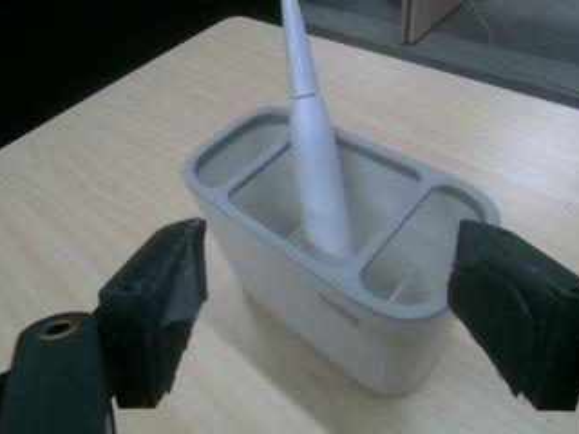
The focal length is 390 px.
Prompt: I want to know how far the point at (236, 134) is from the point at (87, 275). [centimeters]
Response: 18.2cm

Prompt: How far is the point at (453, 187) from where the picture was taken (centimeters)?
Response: 17.7cm

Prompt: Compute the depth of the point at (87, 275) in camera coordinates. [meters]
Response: 0.314m

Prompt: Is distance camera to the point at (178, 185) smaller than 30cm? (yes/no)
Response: no

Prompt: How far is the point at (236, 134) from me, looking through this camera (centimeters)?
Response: 23.0cm

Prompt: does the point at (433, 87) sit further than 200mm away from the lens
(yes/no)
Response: yes

